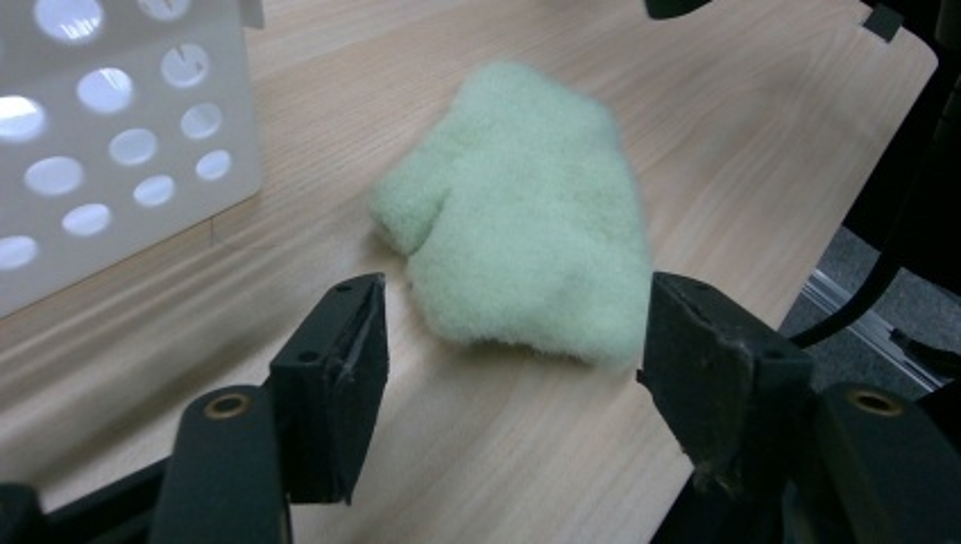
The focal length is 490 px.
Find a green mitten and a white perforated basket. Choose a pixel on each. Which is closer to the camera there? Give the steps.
Green mitten: pixel (506, 205), depth ≈ 14.2 cm
White perforated basket: pixel (128, 123), depth ≈ 10.0 cm
Comparison: 10.0 < 14.2
Closer: white perforated basket
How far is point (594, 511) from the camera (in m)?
0.126
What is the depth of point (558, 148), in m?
0.161
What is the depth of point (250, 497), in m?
0.051
